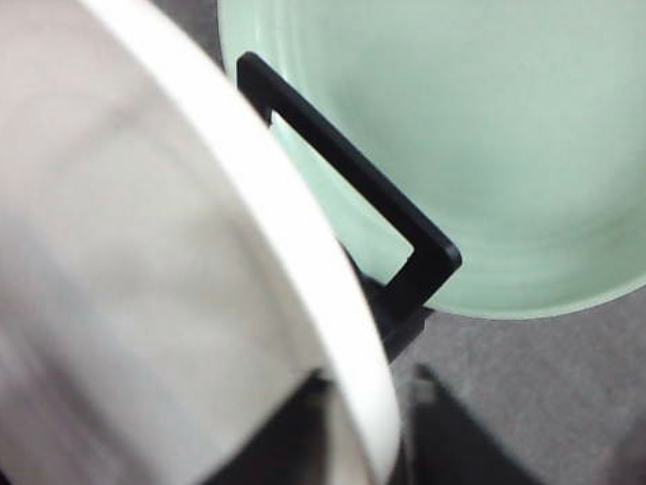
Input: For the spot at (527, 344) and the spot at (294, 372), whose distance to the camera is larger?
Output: spot at (527, 344)
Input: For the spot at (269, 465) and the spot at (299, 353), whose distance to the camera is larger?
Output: spot at (299, 353)
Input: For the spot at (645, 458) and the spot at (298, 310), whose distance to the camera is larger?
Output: spot at (645, 458)
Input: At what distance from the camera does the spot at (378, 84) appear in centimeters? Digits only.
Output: 25.5
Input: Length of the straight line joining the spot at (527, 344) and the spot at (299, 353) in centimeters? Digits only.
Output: 16.3
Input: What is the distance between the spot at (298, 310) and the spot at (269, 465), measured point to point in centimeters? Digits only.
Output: 5.2
